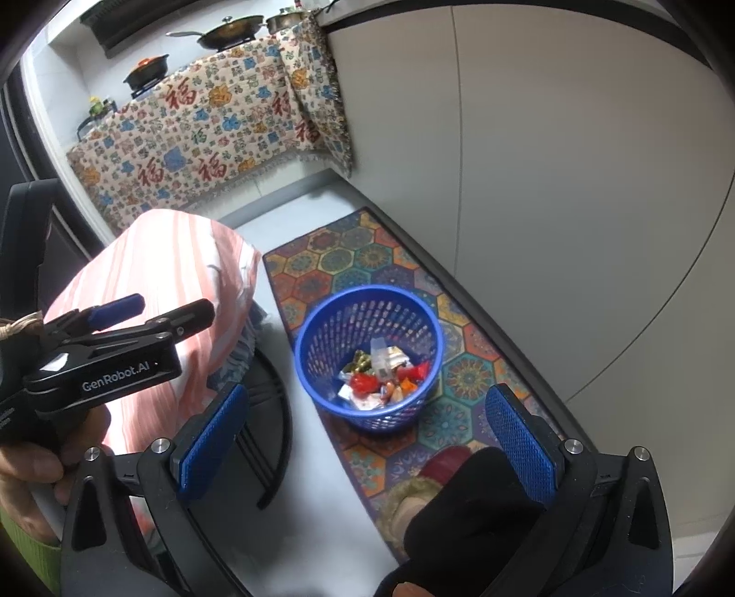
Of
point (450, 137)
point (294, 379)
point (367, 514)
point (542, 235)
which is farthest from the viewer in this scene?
point (294, 379)

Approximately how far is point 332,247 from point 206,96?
32.31 inches

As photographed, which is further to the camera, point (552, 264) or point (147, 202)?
point (147, 202)

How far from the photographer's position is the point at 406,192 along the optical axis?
73.9cm

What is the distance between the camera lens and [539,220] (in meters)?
0.37

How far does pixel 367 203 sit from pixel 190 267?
96.5cm

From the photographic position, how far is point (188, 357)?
268 millimetres

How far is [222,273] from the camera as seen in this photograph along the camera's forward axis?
0.36 metres

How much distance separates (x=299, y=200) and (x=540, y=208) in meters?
1.18

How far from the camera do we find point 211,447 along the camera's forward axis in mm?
74

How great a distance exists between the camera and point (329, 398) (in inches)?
23.41

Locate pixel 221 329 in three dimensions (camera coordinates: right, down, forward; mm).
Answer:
(-199, 36, 359)

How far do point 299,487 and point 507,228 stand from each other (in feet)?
2.49

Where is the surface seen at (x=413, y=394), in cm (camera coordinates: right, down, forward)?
(7.8, 14.2, 42.4)

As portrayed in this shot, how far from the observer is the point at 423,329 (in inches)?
21.31

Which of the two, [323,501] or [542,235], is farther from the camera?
[323,501]

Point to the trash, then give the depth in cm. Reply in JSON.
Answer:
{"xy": [381, 374], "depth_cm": 65.4}

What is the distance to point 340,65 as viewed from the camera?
61.6cm
